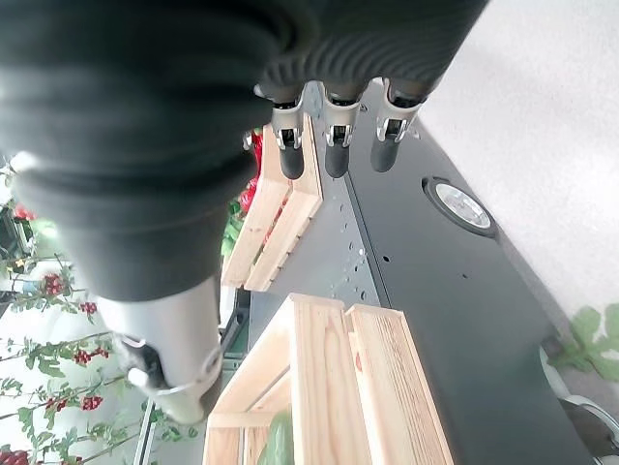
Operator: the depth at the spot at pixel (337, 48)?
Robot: about 7.0 cm
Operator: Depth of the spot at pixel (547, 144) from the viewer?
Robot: about 59.0 cm
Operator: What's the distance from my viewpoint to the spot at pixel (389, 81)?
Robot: about 12.4 cm
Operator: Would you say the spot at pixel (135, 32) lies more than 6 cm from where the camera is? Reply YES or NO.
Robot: NO
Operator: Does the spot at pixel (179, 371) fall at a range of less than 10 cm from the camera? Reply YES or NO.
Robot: YES
